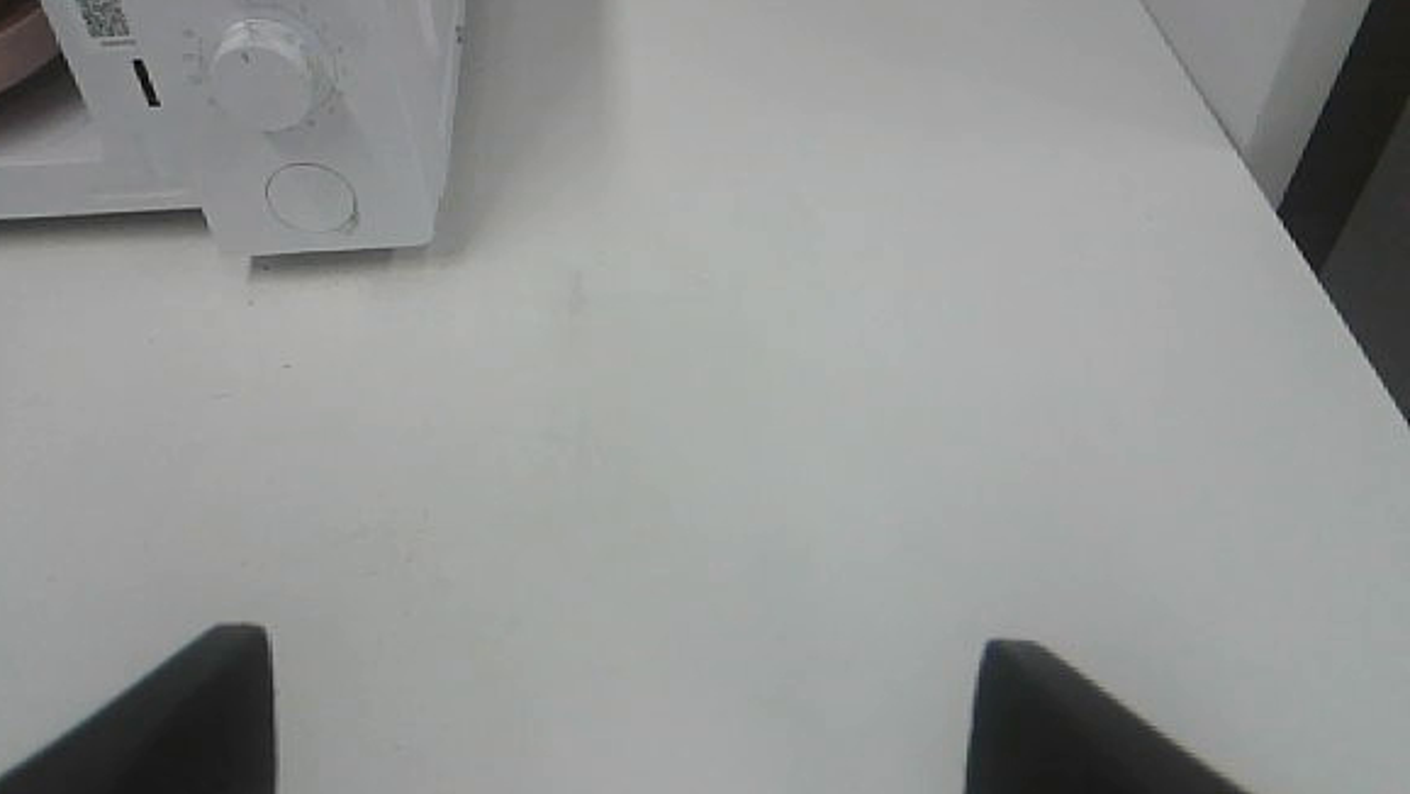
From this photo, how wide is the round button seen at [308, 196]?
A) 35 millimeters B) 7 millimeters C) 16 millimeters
A

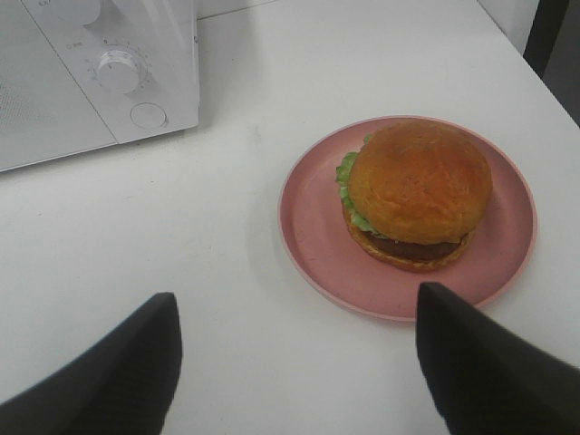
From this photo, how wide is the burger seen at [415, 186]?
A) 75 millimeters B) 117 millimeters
B

